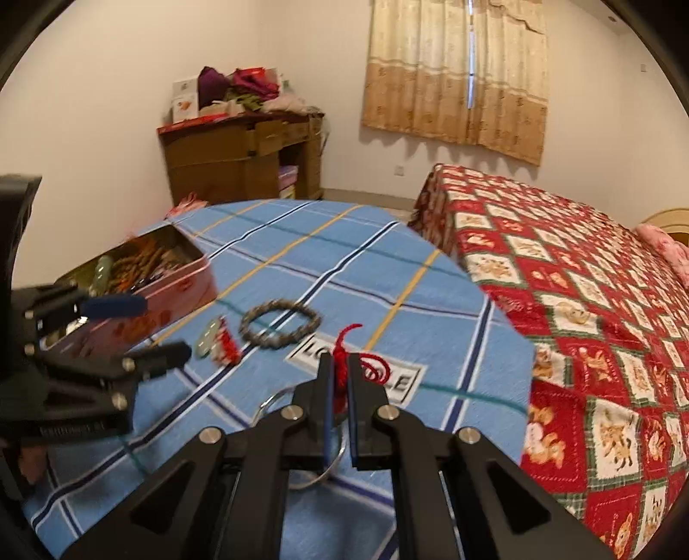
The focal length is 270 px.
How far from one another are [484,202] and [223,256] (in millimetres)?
623

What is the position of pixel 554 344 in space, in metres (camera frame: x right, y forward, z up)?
(0.224, 0.199, -0.052)

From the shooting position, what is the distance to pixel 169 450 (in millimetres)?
122

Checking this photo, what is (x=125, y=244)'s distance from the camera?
26.0 centimetres

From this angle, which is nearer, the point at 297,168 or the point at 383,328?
the point at 383,328

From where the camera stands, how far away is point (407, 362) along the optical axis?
0.180 metres

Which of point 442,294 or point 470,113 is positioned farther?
point 470,113

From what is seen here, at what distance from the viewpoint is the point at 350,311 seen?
23.1cm

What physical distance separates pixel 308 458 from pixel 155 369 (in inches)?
3.97

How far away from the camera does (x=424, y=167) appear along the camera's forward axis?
1893mm

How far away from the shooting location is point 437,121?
156.2 centimetres

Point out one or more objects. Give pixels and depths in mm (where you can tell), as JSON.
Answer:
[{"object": "silver bangle", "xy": [341, 450]}, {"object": "cloth", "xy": [388, 276], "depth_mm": 269}]

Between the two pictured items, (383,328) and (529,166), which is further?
(529,166)

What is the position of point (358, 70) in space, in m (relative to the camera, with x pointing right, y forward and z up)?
(0.177, 1.507, 1.736)

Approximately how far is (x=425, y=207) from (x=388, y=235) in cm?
104.4

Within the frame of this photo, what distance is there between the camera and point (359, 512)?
0.100 metres

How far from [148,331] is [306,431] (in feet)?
0.690

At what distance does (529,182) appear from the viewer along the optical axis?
164.4 centimetres
